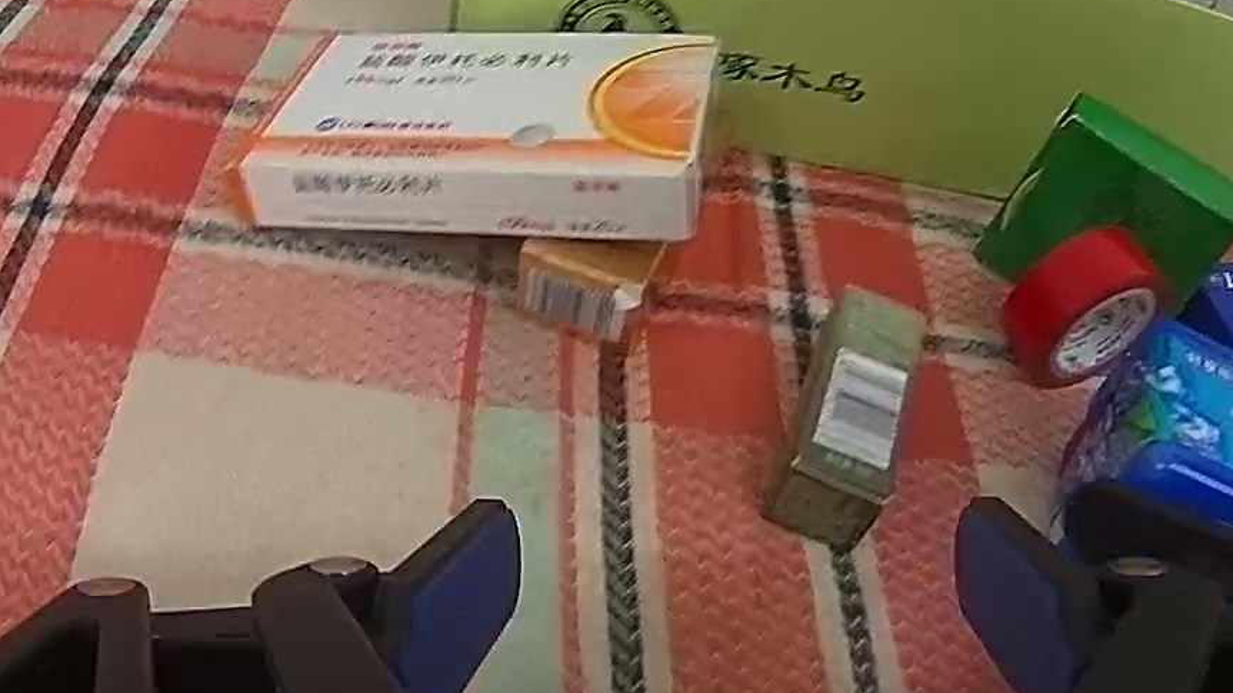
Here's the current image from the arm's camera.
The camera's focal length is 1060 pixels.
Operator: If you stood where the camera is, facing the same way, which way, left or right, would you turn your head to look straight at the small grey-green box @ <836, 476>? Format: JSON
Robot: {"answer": "right"}
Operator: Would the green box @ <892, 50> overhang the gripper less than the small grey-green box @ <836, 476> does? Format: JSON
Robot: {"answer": "no"}
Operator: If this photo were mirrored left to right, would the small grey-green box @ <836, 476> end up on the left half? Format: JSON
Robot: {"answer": "yes"}
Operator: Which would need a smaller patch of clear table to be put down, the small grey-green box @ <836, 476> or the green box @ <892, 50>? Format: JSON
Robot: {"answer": "the small grey-green box"}
